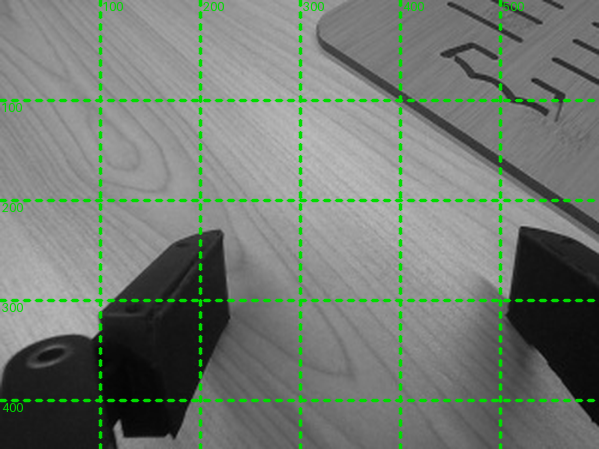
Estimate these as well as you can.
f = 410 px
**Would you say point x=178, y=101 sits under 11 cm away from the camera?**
No.

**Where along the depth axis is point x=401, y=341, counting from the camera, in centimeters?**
I'd estimate 10 cm.

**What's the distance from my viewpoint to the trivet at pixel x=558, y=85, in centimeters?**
It's roughly 13 cm from the lens.

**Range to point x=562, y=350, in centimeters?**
It's 7 cm away.

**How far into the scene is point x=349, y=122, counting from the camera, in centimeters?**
Looks like 14 cm.

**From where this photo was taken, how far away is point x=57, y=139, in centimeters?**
14 cm.

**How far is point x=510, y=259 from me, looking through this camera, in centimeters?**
Somewhere near 11 cm.

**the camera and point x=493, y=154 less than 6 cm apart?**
No.

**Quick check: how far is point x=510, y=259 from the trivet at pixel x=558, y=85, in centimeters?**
That's roughly 7 cm.

